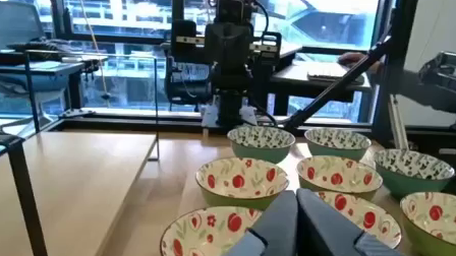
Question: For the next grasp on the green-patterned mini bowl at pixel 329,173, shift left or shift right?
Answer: It's right for the green-patterned mini bowl at pixel 329,173.

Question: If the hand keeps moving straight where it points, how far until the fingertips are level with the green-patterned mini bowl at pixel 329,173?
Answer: Around 36.9 centimeters forward.

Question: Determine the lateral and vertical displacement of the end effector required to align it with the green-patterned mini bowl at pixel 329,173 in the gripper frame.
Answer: The in-plane displacement from the gripper axis to the green-patterned mini bowl at pixel 329,173 amounts to 10.1 centimeters right and 15.9 centimeters down.

